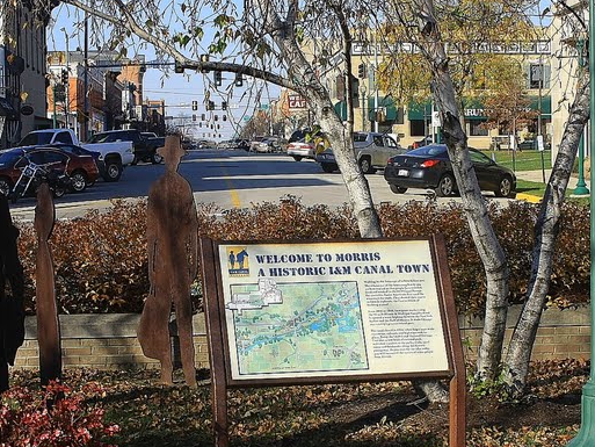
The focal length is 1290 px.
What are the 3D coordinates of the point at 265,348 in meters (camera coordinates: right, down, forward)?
(-0.15, 0.57, 5.87)

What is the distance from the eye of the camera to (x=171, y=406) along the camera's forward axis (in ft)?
30.2

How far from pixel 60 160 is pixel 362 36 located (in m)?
30.3

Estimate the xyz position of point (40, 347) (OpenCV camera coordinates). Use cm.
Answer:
(-188, 91, 948)

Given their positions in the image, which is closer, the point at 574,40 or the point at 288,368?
the point at 288,368

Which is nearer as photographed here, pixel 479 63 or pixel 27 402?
pixel 27 402

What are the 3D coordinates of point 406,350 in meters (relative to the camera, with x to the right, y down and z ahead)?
(0.50, 0.58, 5.95)

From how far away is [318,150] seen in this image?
8.41 m

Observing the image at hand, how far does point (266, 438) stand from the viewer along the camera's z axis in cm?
834

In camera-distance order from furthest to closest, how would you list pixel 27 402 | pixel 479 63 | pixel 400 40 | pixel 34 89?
1. pixel 34 89
2. pixel 479 63
3. pixel 400 40
4. pixel 27 402

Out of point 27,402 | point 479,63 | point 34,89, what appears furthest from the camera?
point 34,89

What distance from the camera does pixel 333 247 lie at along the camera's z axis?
610cm

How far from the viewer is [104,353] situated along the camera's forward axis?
34.5 ft

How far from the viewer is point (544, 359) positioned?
1057 centimetres

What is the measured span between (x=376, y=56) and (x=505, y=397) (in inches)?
97.6

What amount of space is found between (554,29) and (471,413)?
460cm

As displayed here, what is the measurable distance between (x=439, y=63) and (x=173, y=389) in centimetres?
338

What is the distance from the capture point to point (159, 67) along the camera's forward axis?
28.6 feet

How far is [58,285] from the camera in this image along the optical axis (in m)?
10.7

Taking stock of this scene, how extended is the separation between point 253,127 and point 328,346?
3.52 m

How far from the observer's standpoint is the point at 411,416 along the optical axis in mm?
8746

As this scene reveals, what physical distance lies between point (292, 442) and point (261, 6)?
9.28ft

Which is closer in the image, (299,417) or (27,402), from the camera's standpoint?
(27,402)
